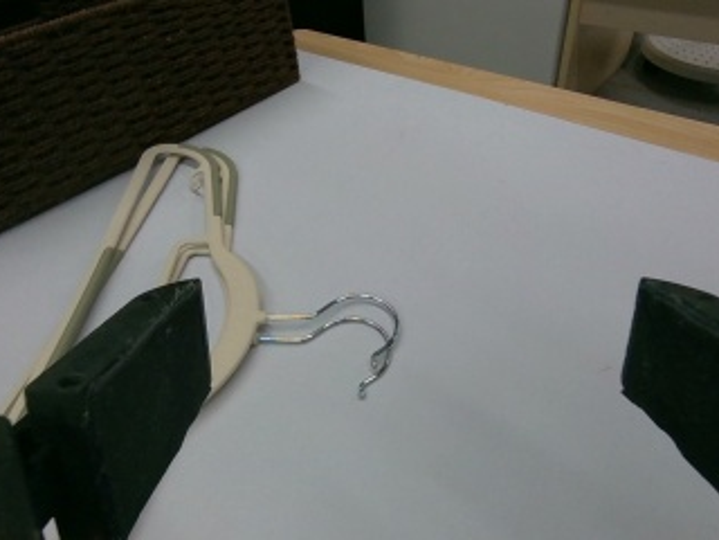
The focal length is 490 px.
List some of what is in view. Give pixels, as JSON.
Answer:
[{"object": "stacked hangers", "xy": [239, 302]}]

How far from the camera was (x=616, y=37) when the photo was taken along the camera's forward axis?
1.610 metres

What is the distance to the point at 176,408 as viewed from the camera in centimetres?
8.2

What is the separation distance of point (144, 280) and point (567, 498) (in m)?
0.280

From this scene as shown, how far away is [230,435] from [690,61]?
1849 millimetres

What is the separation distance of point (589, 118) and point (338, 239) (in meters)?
0.284

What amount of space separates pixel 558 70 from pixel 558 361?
4.657ft

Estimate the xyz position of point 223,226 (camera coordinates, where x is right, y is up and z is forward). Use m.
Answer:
(-0.099, 0.032, 0.359)

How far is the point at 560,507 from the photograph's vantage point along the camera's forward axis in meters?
0.200

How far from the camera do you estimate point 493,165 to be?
38.1 cm

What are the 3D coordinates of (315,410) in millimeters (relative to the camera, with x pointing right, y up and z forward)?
(-22, -71, 247)

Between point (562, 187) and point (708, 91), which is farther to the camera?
point (708, 91)

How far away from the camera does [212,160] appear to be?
41.8 centimetres

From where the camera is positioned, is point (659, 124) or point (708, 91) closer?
point (659, 124)

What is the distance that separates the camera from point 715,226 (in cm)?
30.6

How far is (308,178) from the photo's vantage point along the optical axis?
395mm

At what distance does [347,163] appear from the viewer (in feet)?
1.336

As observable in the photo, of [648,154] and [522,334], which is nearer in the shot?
[522,334]
